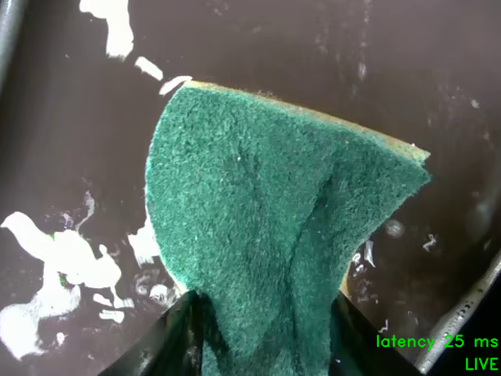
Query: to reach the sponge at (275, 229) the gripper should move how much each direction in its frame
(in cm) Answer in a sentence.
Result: Reaching the sponge at (275, 229) means the fingers travel 0.4 centimetres to the right, 2.6 centimetres up and 0.1 centimetres forward.
